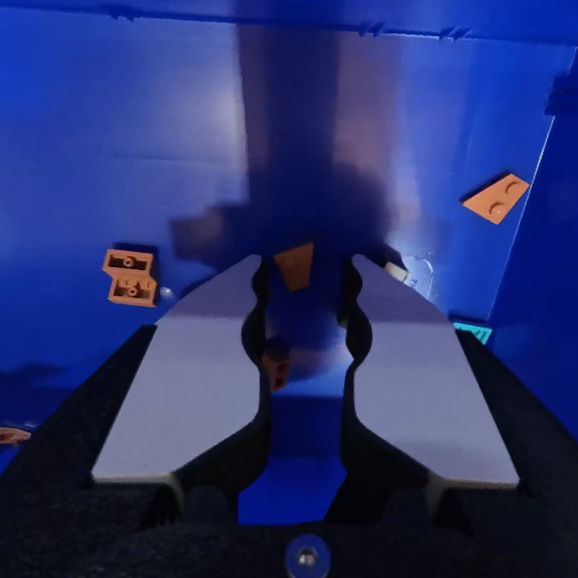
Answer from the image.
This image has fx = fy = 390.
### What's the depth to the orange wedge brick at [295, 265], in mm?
145 mm.

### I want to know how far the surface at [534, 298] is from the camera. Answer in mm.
130 mm.

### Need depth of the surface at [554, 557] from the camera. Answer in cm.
5.3 cm.

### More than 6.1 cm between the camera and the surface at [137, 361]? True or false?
True.

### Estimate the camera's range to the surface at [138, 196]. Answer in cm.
13.7 cm.

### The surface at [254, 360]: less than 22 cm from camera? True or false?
True.

